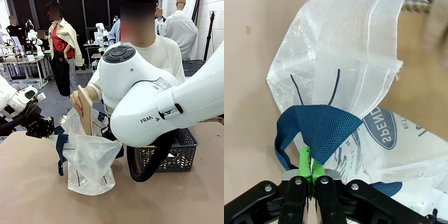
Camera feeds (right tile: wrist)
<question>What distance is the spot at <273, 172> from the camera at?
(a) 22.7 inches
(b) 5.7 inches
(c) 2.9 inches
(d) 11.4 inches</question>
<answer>(d)</answer>
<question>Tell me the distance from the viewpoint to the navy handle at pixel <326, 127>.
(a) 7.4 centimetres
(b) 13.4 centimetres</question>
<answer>(b)</answer>
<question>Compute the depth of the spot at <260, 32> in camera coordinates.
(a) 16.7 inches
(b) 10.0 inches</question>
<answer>(b)</answer>
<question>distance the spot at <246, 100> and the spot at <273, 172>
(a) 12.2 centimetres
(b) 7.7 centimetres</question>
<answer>(a)</answer>
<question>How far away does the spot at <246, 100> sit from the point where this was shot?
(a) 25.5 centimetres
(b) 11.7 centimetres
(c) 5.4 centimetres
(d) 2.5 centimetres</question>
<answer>(a)</answer>
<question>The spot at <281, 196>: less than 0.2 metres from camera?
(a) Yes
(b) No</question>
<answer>(a)</answer>
